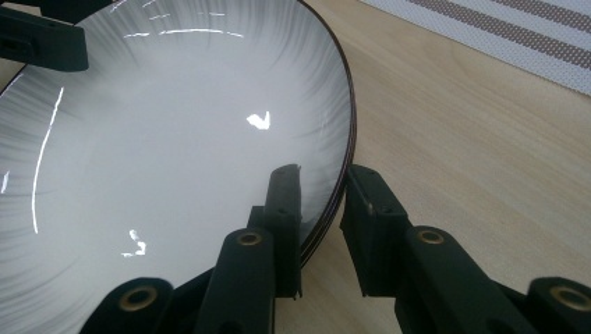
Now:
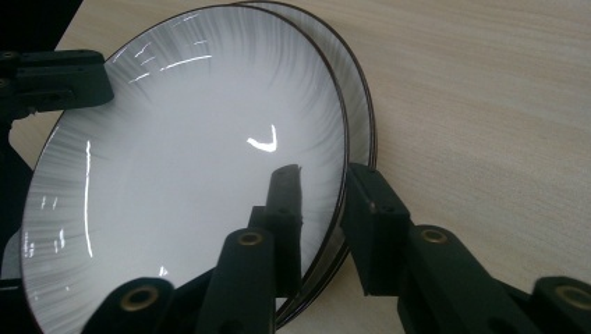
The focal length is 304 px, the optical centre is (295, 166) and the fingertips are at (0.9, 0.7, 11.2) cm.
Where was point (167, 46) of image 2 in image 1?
[167, 9]
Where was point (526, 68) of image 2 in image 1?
[501, 153]
